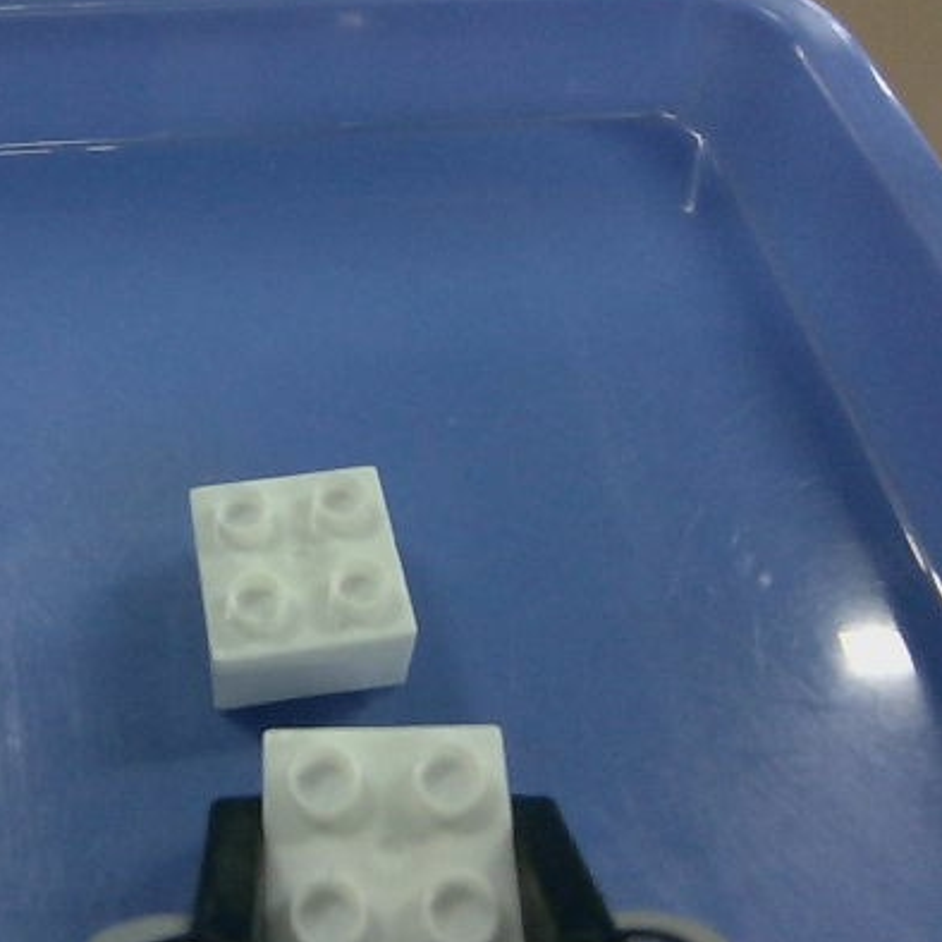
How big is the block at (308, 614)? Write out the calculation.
Actual size: about 3.5 cm
Edges: (290, 475), (318, 691)
Size in pixels = sqrt((318 - 290)^2 + (691 - 475)^2) = 218 px
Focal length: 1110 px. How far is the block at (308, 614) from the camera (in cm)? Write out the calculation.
Depth = focal length * actual size / size in pixels = 1110 * 3.5 / 218 = 17.8 cm
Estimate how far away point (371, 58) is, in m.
0.26
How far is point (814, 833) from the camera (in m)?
0.17
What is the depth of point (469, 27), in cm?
25.5
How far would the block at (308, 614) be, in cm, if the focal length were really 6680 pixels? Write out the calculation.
Depth = focal length * actual size / size in pixels = 6680 * 3.5 / 218 = 107.2 cm
